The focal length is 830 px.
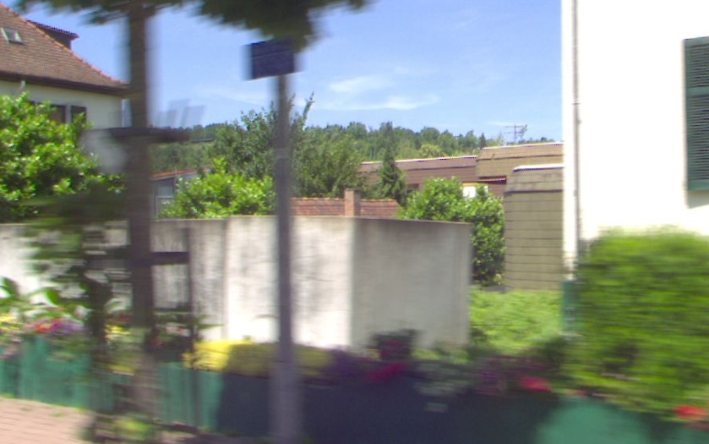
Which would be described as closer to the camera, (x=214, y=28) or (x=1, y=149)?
(x=214, y=28)

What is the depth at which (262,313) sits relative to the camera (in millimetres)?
8950

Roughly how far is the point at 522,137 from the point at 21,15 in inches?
2196

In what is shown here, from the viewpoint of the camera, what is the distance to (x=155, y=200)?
3.25m

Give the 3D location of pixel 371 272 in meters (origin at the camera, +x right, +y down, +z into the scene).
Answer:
(0.20, 0.50, 8.52)

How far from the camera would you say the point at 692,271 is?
3.65 metres

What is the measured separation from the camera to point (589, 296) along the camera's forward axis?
12.7ft

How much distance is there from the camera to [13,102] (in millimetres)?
22469

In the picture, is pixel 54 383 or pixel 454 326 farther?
pixel 454 326

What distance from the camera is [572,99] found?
30.2 ft

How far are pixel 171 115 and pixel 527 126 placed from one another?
56.3 meters

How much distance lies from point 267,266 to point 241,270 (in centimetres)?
38

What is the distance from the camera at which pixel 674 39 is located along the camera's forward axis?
856 centimetres

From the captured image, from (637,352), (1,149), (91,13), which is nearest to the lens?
(91,13)

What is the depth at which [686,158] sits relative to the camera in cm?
837

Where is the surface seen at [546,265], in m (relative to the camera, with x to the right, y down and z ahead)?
(5.48, 1.17, 23.12)

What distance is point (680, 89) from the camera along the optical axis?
28.0 feet

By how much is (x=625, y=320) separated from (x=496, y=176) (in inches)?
1927

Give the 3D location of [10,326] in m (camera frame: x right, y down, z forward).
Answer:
(-2.73, 0.80, 6.95)

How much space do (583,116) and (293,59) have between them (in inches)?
225

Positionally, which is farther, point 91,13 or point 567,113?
point 567,113

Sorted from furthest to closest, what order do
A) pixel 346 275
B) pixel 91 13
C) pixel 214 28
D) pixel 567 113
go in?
pixel 567 113 → pixel 346 275 → pixel 214 28 → pixel 91 13

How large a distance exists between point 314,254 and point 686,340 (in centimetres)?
529
